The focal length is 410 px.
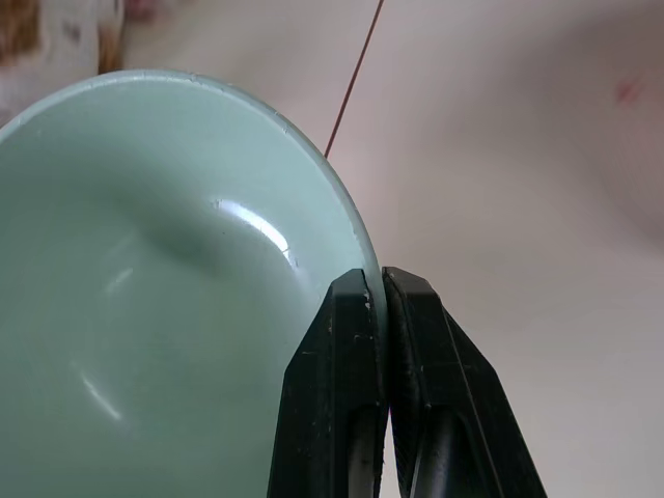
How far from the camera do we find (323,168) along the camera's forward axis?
3.43 inches

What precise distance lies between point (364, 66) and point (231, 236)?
0.429ft

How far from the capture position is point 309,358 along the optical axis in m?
0.067

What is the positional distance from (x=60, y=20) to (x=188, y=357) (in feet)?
0.574

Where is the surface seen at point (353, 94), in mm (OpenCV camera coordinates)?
(11, -79, 207)

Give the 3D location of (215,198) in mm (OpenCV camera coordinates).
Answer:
(-36, -16, 128)

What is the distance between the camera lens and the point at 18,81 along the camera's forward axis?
190mm

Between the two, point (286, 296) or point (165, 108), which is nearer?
point (165, 108)

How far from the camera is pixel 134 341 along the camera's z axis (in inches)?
5.44

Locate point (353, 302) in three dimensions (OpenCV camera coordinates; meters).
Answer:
(0.004, 0.010, 0.076)

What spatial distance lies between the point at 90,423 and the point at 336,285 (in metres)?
0.108

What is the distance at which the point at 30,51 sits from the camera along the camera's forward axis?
7.30 inches

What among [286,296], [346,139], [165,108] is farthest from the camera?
[346,139]

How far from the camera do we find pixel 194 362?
0.444 ft

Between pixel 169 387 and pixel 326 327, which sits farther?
pixel 169 387

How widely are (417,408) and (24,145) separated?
116mm

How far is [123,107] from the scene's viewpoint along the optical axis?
102 millimetres

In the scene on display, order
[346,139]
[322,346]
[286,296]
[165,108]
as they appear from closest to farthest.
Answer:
1. [322,346]
2. [165,108]
3. [286,296]
4. [346,139]

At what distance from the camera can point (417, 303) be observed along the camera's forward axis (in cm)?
7.5

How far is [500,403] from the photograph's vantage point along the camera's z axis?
61 millimetres

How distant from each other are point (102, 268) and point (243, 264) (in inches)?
1.96

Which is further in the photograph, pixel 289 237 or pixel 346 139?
pixel 346 139
